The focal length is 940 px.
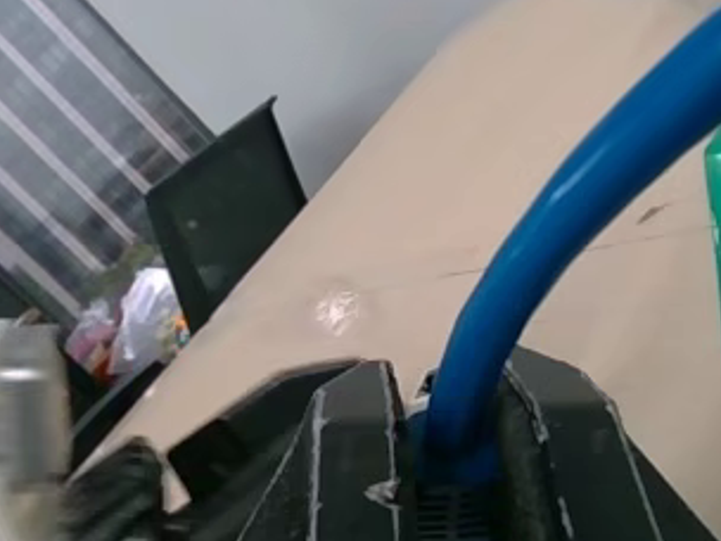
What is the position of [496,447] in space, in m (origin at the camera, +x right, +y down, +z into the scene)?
(0.012, 0.016, 0.083)

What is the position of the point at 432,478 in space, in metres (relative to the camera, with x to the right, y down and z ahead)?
(0.007, 0.019, 0.087)

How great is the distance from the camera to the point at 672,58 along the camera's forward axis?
0.208ft

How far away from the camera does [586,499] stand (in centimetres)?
6.8

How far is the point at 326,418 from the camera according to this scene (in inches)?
3.09

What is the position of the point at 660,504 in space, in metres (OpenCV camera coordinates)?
(0.022, 0.017, 0.069)

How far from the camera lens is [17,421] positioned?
0.815 ft

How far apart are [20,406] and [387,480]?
0.201 m

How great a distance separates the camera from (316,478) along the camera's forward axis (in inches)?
2.83

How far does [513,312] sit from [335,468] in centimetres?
1.9

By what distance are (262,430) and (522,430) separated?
20.3cm

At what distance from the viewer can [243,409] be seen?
27.6 centimetres

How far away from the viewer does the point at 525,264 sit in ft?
0.237

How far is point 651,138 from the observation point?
0.064 m

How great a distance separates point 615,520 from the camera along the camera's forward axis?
0.218 ft
